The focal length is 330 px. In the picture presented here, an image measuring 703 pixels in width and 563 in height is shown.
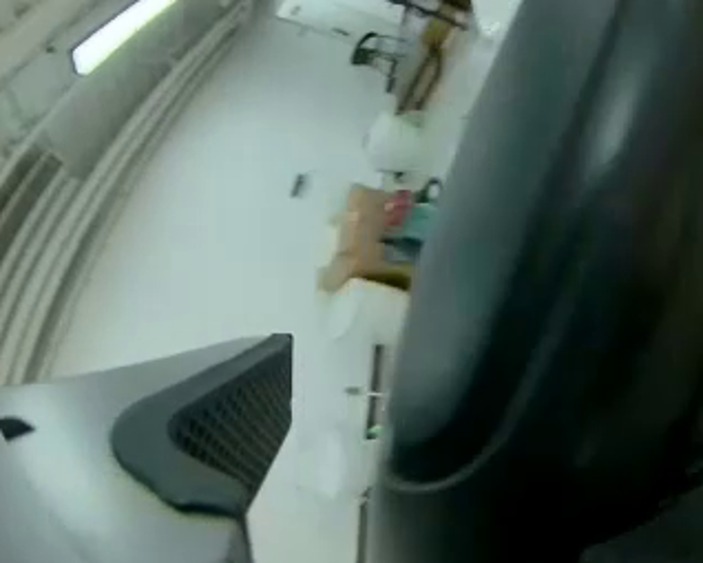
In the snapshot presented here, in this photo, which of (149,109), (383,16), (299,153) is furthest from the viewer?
(383,16)

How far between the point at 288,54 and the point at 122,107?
2.214m

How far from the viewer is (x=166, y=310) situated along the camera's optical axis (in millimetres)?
2633

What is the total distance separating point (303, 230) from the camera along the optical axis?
3.079 meters

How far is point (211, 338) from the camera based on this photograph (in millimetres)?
2651

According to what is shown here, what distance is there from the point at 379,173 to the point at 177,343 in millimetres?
2471

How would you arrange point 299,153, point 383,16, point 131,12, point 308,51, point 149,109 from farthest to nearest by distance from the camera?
point 383,16
point 308,51
point 299,153
point 149,109
point 131,12

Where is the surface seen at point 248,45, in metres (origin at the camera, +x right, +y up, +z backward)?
(-1.505, 2.946, -3.647)

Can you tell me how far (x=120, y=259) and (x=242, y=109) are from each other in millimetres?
1955

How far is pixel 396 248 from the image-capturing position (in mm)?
2117

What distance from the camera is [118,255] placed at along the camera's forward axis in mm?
2651

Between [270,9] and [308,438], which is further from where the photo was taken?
[270,9]

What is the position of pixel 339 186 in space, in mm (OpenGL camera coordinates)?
(-142, 943, -3312)

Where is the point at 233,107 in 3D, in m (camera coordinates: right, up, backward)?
(-1.376, 1.810, -3.308)

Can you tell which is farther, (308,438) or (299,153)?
(299,153)

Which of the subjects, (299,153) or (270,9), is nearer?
(299,153)

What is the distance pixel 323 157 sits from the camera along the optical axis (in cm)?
337.5

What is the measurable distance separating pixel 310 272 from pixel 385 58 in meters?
3.444

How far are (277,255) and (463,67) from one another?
2.303 m

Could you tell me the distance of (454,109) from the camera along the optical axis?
92.58 inches

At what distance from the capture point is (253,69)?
3533mm

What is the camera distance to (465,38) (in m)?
2.354

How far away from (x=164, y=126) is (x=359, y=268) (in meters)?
2.410
